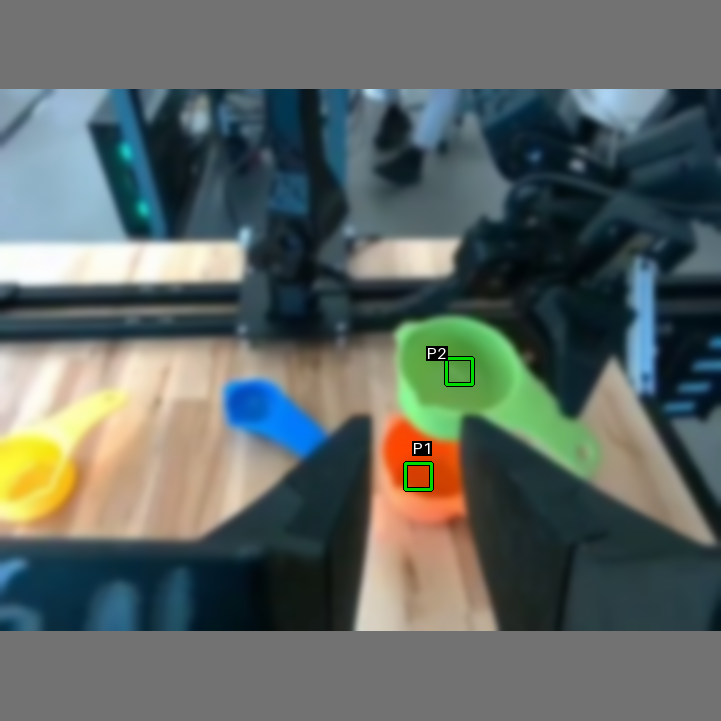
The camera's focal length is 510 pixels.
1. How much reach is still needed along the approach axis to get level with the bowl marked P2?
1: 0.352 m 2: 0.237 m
2
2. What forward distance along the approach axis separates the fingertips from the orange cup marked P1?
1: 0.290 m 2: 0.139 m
1
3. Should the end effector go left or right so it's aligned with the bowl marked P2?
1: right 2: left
1
